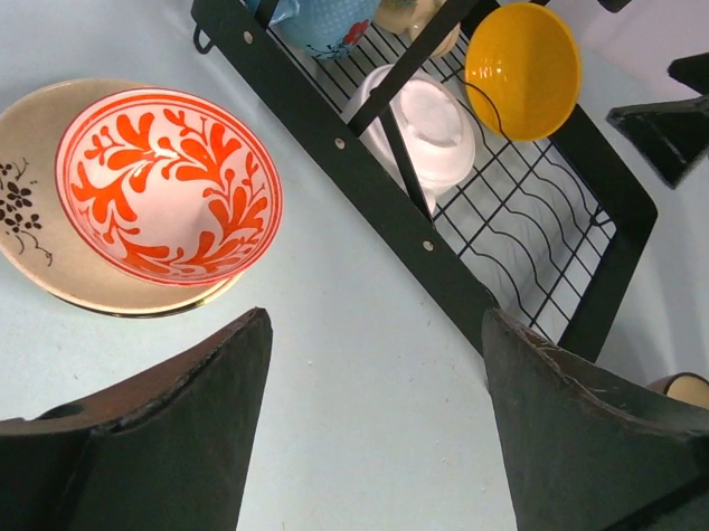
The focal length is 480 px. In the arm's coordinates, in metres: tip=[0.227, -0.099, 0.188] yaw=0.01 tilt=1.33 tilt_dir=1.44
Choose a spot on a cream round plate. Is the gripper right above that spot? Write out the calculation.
Cream round plate: at (36, 237)
Where the gripper would land: (229, 395)
Offset right in the image ≈ -0.118 m
Offset up in the image ≈ 0.073 m
Image right, in the arm's axes = (cos(yaw), sin(yaw)) = (cos(0.01), sin(0.01)) = (1.000, 0.010)
Image up, in the arm's axes = (-sin(yaw), cos(yaw)) = (-0.010, 1.000)
Move = offset right × image right + offset up × image up = -0.118 × (1.000, 0.010) + 0.073 × (-0.010, 1.000) = (-0.119, 0.072) m
Goal = tip + move = (0.227, -0.099) + (-0.119, 0.072) = (0.108, -0.027) m
Distance to move = √((-0.119)² + 0.072²) = 0.139 m
Lined up (within 0.02 m)? 0.139 ≥ 0.02, so no
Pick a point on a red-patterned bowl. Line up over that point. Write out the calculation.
Red-patterned bowl: at (164, 168)
Where the gripper would land: (229, 395)
Offset right in the image ≈ -0.063 m
Offset up in the image ≈ 0.128 m
Image right, in the arm's axes = (cos(yaw), sin(yaw)) = (cos(0.01), sin(0.01)) = (1.000, 0.010)
Image up, in the arm's axes = (-sin(yaw), cos(yaw)) = (-0.010, 1.000)
Move = offset right × image right + offset up × image up = -0.063 × (1.000, 0.010) + 0.128 × (-0.010, 1.000) = (-0.064, 0.127) m
Goal = tip + move = (0.227, -0.099) + (-0.064, 0.127) = (0.163, 0.028) m
Distance to move = √((-0.064)² + 0.127²) = 0.142 m
Already lined up (within 0.02 m)? 0.142 ≥ 0.02, so no
